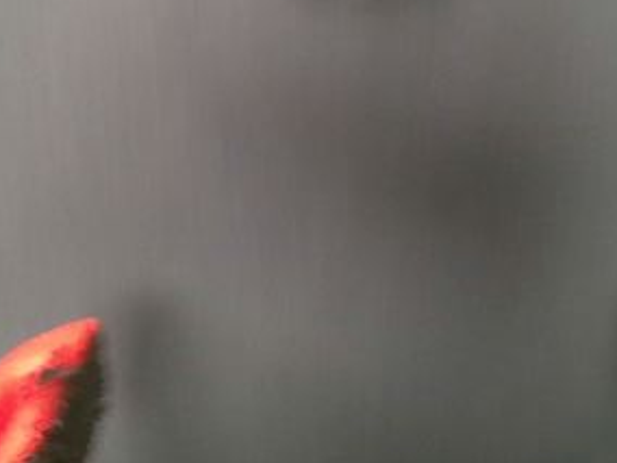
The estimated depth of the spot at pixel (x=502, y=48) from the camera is 11.4 cm.
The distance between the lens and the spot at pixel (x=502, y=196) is 12.0 cm.
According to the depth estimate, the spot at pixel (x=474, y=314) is 12.5 cm from the camera.
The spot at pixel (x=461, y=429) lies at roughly 13.1 cm from the camera.
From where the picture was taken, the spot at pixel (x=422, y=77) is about 11.5 cm away.
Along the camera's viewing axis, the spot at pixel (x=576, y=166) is 11.9 cm out.
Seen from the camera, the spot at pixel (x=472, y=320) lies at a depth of 12.5 cm.
